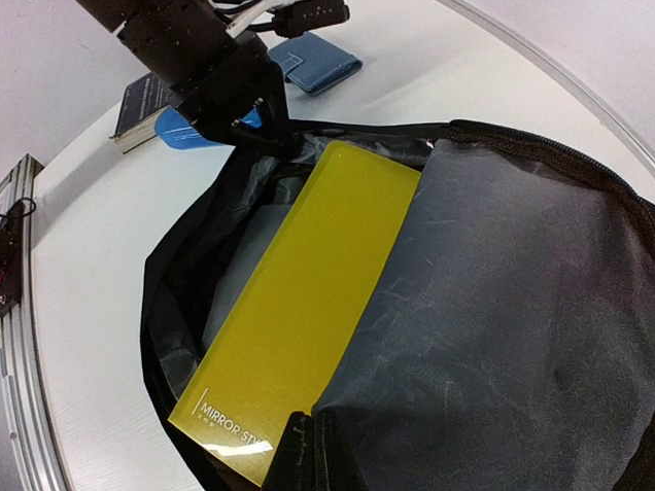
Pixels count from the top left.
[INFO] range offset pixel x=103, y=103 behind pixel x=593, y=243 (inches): 11.6
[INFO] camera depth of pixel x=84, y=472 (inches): 10.4
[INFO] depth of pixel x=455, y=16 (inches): 15.2
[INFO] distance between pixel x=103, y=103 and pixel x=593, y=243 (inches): 26.3
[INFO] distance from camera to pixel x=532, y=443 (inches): 5.9
